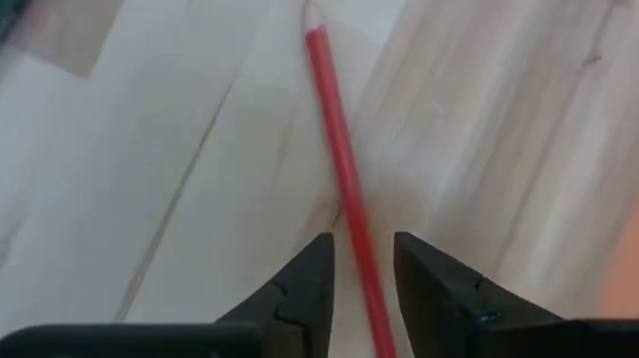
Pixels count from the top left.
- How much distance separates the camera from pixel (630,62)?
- roughly 0.147 m
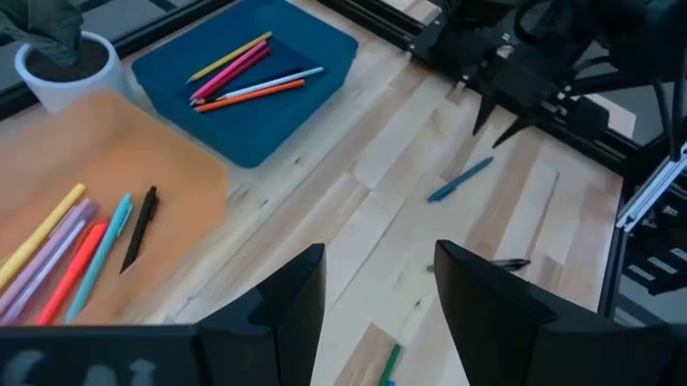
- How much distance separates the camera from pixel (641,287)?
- roughly 0.686 m
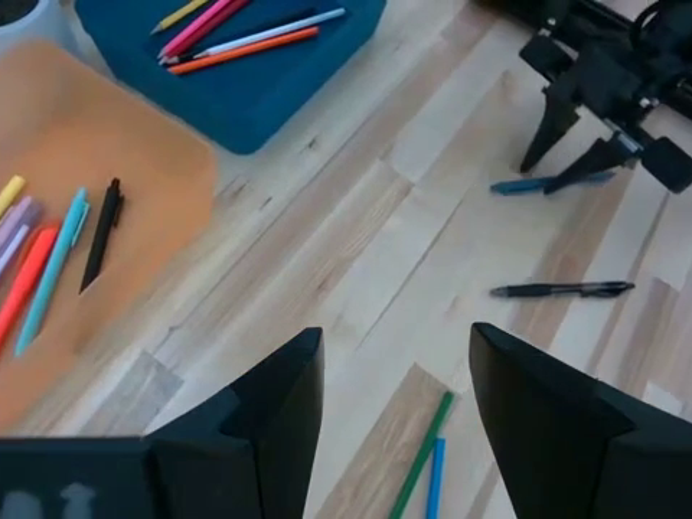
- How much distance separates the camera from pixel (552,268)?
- roughly 0.430 m
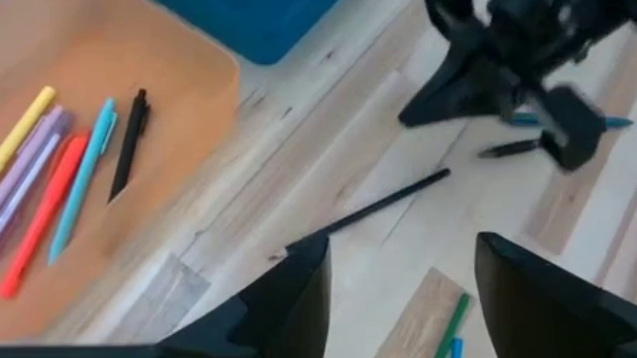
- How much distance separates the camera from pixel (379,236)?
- roughly 0.385 m
